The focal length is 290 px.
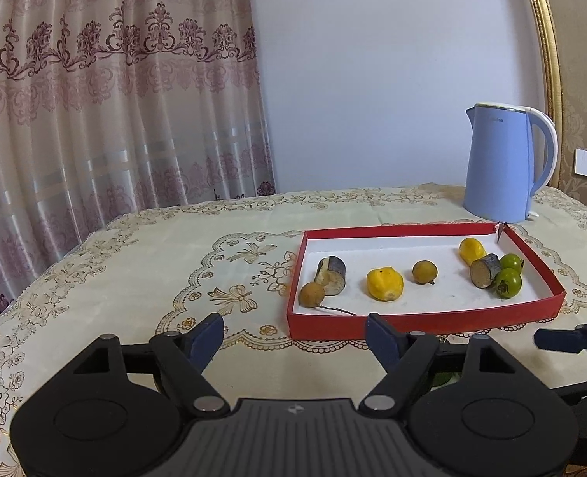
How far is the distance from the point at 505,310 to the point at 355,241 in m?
0.236

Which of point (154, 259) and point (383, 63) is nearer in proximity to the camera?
point (154, 259)

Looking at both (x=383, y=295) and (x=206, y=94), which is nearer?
(x=383, y=295)

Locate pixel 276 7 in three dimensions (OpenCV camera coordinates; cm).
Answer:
(-8.4, -110.6, 106.4)

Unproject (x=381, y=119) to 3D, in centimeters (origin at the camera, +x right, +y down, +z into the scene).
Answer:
(38.3, -51.9, 115.7)

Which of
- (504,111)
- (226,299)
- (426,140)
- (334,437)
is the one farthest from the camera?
(426,140)

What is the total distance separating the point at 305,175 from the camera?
1403 mm

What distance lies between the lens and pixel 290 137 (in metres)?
1.352

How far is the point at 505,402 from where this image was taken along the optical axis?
0.048 meters

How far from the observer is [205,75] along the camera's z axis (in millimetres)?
1067

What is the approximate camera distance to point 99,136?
0.755 metres

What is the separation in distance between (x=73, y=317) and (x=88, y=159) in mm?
659

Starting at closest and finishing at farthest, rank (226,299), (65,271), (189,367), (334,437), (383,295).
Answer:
(334,437) < (189,367) < (383,295) < (226,299) < (65,271)

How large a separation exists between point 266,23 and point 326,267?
4.401 feet

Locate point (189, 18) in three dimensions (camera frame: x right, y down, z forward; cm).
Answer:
(-42.2, -89.9, 87.7)

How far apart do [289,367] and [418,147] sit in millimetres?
1181

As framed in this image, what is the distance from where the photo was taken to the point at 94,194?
788 millimetres

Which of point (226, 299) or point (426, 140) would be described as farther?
point (426, 140)

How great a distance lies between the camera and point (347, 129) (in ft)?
4.034

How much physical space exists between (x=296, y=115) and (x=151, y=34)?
761 mm

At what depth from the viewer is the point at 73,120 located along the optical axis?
675mm

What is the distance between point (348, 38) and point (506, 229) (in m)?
1.090

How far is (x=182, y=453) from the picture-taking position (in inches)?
1.66
